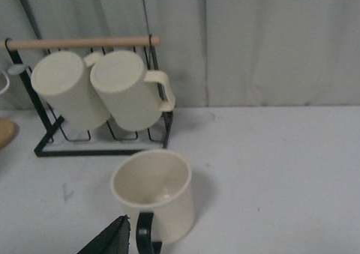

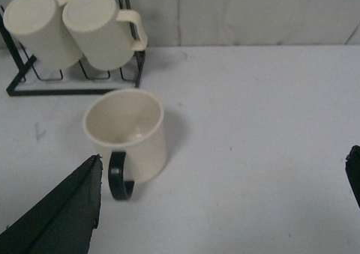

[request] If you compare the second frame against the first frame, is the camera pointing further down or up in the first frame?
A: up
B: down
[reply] A: up
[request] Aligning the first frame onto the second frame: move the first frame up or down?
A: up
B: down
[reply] A: up
